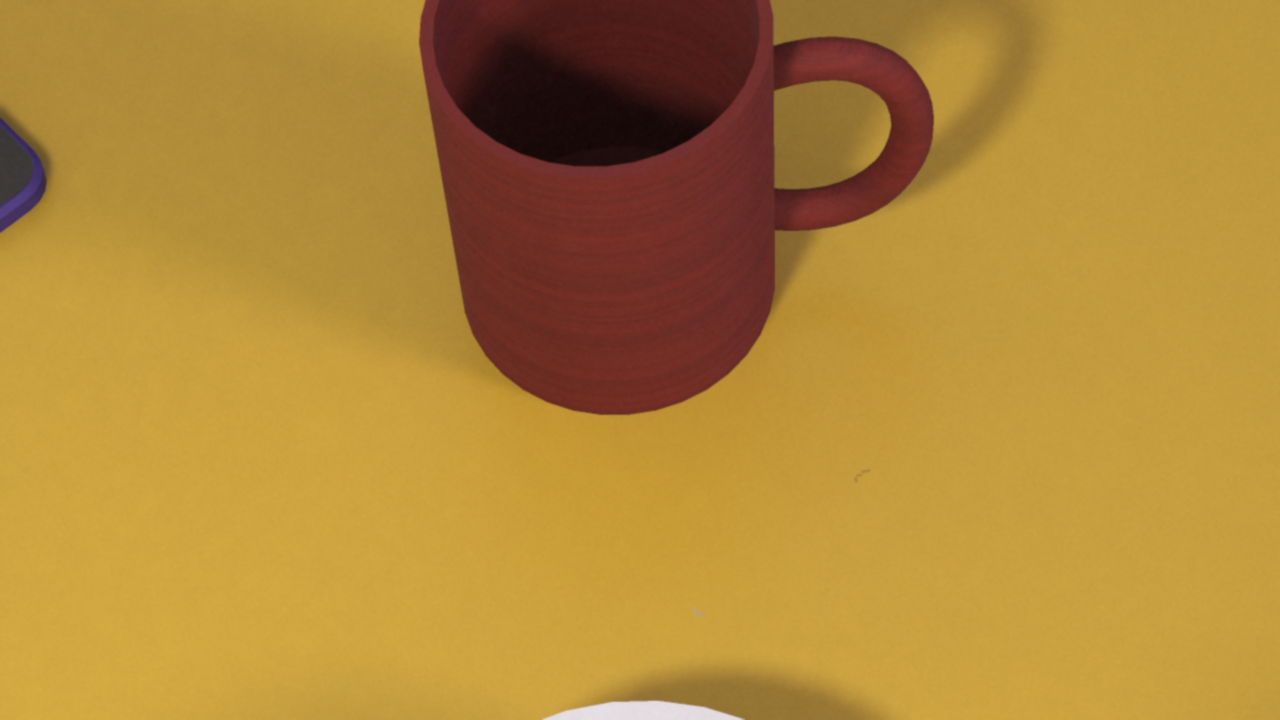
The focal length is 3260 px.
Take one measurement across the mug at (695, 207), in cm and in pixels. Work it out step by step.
Actual size ≈ 10.5 cm
Opposite edges: (447, 207), (882, 207)
Apparent size = 882 - 447 = 435 px
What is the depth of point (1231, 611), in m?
0.746
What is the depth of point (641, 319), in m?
0.739
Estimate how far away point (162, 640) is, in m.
0.753
